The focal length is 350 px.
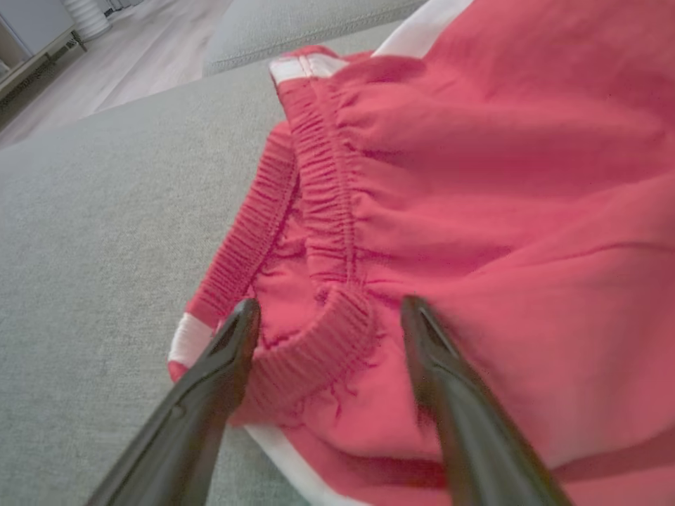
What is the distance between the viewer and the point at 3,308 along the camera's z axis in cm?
18.0

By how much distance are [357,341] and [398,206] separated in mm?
51

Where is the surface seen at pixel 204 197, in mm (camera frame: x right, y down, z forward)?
(-72, -30, 187)

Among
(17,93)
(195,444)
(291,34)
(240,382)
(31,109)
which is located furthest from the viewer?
(17,93)

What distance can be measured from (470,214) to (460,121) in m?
0.032

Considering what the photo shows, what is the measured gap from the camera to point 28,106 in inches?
77.18

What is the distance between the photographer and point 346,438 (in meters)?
0.088

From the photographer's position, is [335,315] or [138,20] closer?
[335,315]

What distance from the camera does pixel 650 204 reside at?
93 millimetres

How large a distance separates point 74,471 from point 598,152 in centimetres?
21.6

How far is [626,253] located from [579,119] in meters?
0.051

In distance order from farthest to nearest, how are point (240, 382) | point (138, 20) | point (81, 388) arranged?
point (138, 20), point (81, 388), point (240, 382)

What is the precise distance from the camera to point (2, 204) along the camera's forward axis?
0.865 feet

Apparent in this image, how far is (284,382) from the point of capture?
9.8 centimetres

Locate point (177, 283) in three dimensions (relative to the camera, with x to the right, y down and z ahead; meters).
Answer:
(-0.072, 0.014, 0.154)

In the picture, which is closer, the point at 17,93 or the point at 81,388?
the point at 81,388

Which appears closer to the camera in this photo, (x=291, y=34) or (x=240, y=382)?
(x=240, y=382)

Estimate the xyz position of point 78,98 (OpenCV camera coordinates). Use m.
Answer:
(-1.330, -0.799, 1.768)

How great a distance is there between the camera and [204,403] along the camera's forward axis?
7.0 centimetres

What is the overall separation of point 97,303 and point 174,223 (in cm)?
5.4

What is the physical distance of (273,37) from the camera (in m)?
0.472

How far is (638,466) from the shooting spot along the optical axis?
0.075 m

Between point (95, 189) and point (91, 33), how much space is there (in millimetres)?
3313
